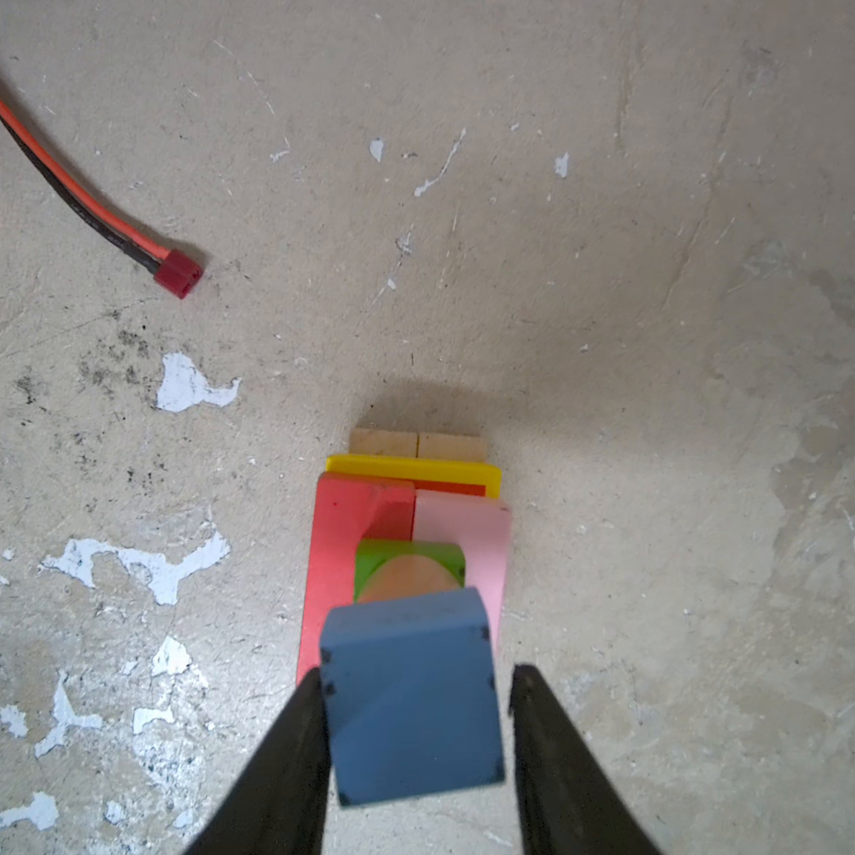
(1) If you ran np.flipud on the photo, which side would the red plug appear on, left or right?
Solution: Left.
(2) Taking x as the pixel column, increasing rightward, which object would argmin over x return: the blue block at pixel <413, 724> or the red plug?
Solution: The red plug.
